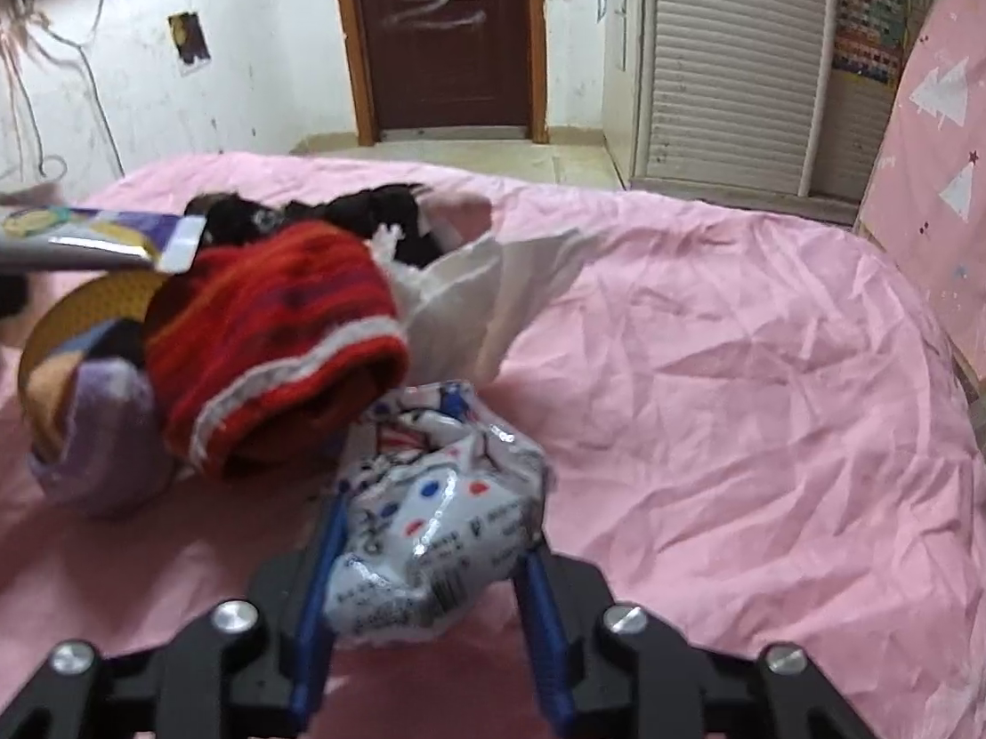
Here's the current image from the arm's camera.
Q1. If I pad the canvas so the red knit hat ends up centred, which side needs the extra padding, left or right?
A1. left

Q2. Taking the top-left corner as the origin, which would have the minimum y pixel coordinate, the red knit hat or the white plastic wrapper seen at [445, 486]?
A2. the red knit hat

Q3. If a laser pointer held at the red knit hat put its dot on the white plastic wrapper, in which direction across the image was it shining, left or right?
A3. right

